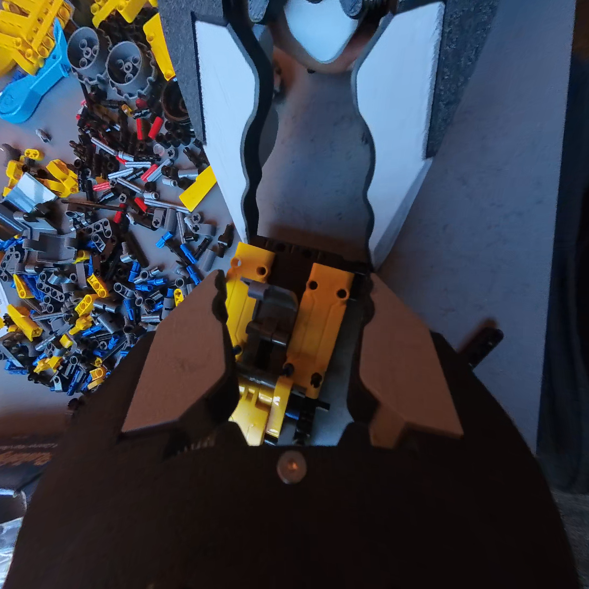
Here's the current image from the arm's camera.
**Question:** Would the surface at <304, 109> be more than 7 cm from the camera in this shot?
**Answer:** yep

